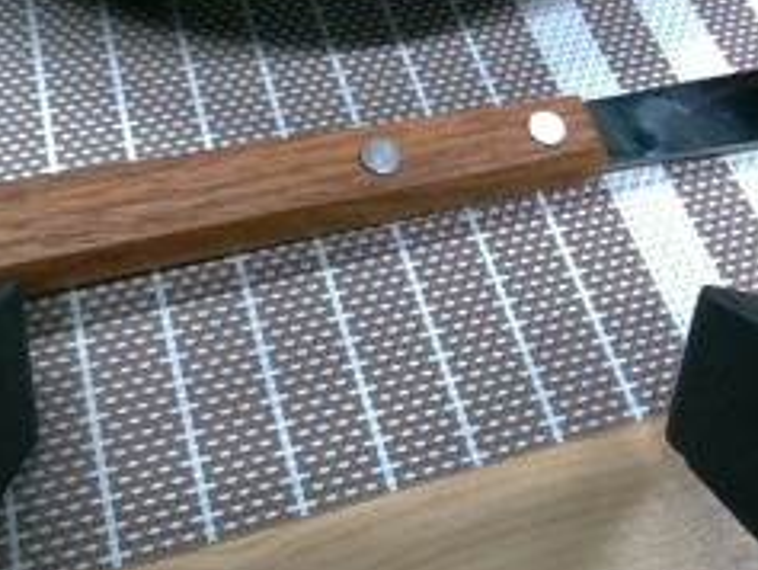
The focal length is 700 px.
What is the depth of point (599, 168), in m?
0.11
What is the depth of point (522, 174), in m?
0.11
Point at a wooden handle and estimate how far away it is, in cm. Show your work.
Position in the image: (87, 225)
Edge pixels: (270, 142), (287, 240)
Size in the image = sqrt((287 - 270)^2 + (240 - 142)^2) = 99 px
Physical size ≈ 1.5 cm
Distance from the camera = focal length * physical size / size in the image = 700 * 1.5 / 99 = 10.6 cm
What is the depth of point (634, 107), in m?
0.12
